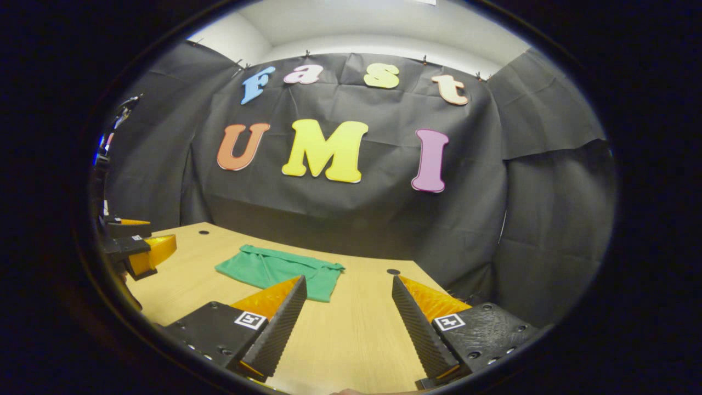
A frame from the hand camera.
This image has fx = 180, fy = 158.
How much distance lies between the surface at (x=457, y=178) and the spot at (x=277, y=271), point to point (cm)?
81.6
What depth would a depth sensor at the camera report for the spot at (x=277, y=271) (cm)?
47.6
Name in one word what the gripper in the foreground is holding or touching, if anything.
Nothing
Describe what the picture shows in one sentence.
A fisheye view shows open black and orange gripper jaws over a light wooden table with a green cloth on it, in front of a black backdrop with colourful letters spelling "Fast UMI".
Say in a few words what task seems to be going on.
Handling or folding green cloth
Let me know the depth of the surface at (x=463, y=146). (Unit: cm)
66.8
